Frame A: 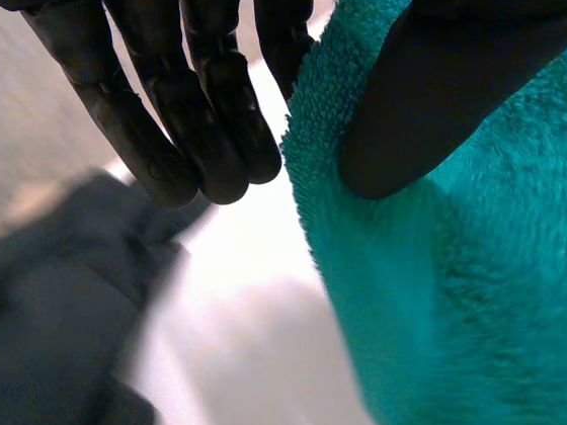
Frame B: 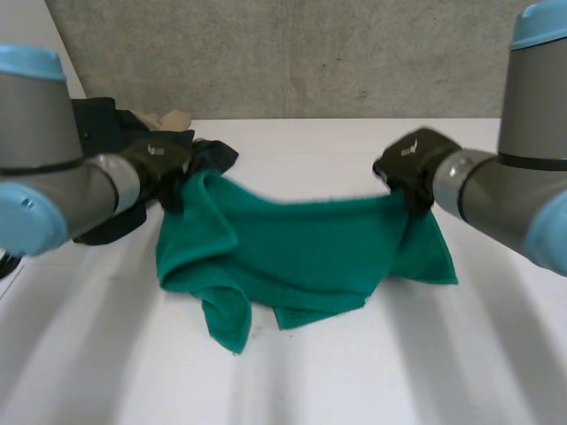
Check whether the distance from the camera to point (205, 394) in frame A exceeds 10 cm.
yes
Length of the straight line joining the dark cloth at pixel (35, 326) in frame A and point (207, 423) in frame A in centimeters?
11.6 cm
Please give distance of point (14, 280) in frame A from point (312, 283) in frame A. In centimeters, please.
20.9 cm
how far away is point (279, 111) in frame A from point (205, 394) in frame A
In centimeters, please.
36.3 cm
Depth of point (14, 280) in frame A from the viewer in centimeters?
26.6 cm
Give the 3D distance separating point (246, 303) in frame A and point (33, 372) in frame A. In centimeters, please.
14.1 cm
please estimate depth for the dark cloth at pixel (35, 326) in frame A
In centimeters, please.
21.7 cm
